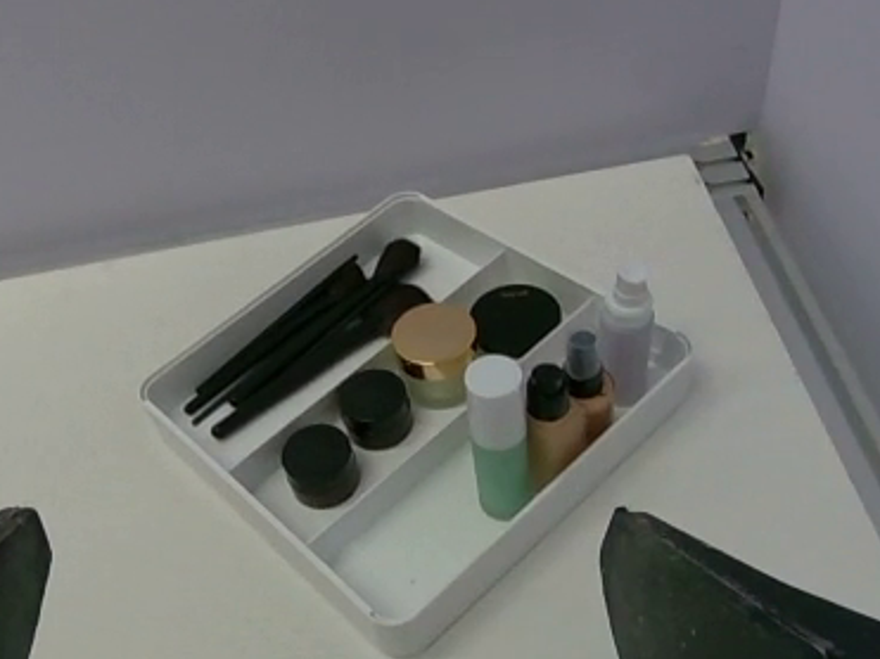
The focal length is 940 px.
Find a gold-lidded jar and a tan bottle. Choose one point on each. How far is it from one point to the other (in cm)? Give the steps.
Gold-lidded jar: at (432, 337), depth ≈ 60.8 cm
Tan bottle: at (553, 420), depth ≈ 51.6 cm
Offset across the image ≈ 7.6 cm
Depth offset = 60.8 - 51.6 = 9.2 cm
Total distance = sqrt(offset across the image^2 + depth offset^2) = sqrt(7.6^2 + 9.2^2) = 11.9 cm
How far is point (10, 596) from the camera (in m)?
0.134
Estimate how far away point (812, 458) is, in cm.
54.7
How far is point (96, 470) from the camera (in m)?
0.658
